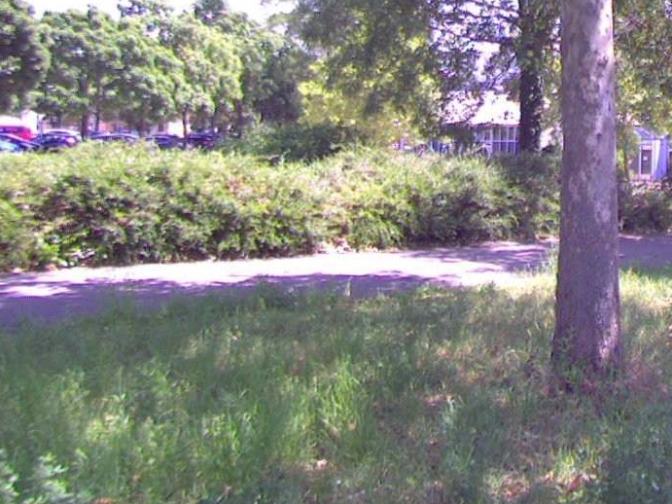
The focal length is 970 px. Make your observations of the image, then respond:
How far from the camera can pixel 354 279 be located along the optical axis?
1051 centimetres

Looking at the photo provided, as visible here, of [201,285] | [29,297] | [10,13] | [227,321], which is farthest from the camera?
[10,13]

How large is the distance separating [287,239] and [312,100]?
35069 millimetres

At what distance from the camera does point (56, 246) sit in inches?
450

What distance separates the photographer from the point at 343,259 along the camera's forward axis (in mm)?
12137

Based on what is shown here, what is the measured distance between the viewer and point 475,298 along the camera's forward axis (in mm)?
8707

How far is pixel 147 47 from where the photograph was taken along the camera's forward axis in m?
56.8

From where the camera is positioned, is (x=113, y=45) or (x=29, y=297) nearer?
(x=29, y=297)

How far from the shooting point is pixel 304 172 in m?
15.3

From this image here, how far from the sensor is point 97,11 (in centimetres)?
5891

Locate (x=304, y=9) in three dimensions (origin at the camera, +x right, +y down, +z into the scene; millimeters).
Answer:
(-648, -4975, 20793)

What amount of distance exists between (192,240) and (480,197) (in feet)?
14.2

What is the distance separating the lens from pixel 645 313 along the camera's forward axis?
25.7 ft

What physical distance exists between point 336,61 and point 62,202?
12112 millimetres

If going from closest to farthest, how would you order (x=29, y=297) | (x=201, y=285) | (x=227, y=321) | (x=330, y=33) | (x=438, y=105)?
(x=227, y=321)
(x=29, y=297)
(x=201, y=285)
(x=438, y=105)
(x=330, y=33)

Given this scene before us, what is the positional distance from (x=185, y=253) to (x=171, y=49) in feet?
185

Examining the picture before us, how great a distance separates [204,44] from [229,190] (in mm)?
57352

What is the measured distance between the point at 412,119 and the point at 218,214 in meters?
12.2

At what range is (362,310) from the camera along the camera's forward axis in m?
7.90

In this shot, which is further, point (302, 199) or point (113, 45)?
point (113, 45)

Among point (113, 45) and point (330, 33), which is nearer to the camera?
point (330, 33)

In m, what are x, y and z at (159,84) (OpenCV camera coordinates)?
(-9.69, -9.23, 57.11)

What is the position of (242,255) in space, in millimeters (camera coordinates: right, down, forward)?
(-1106, 26, 12488)
